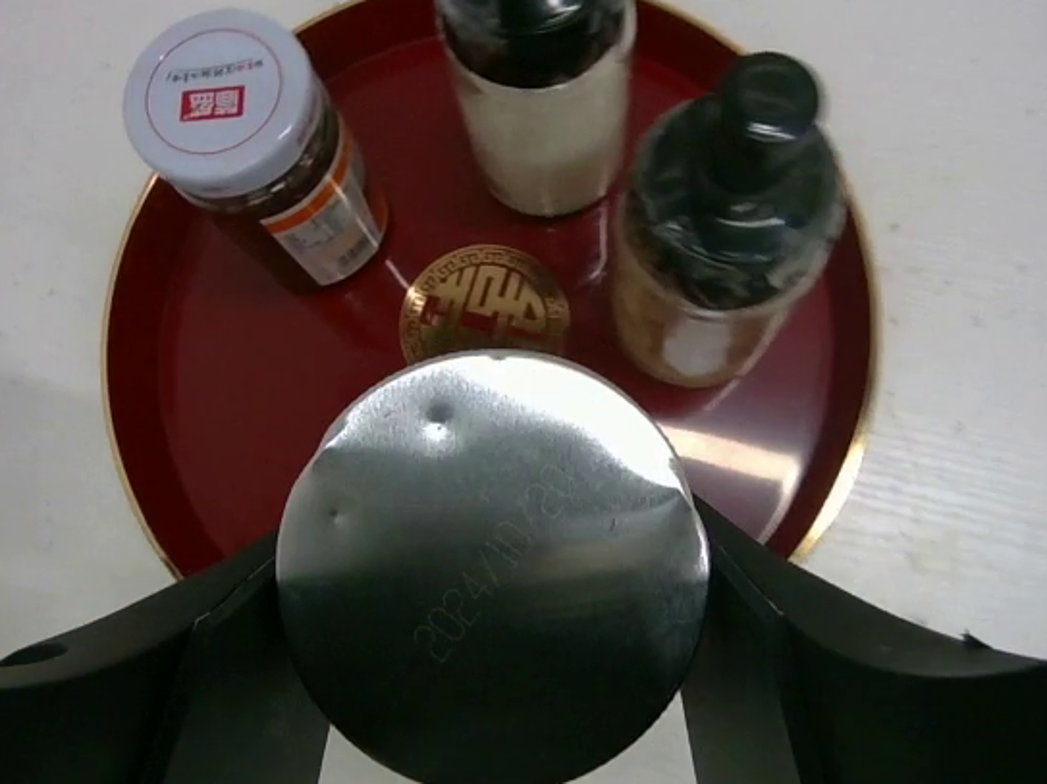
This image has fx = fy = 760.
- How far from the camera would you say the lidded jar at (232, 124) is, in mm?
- 233 millimeters
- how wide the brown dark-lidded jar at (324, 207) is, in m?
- 0.055 meters
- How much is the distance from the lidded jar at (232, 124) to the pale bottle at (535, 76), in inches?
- 3.7 inches
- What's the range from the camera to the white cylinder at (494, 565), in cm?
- 9.6 centimeters
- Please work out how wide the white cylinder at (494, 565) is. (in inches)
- 2.2 inches
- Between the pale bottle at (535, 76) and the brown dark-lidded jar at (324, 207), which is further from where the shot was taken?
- the brown dark-lidded jar
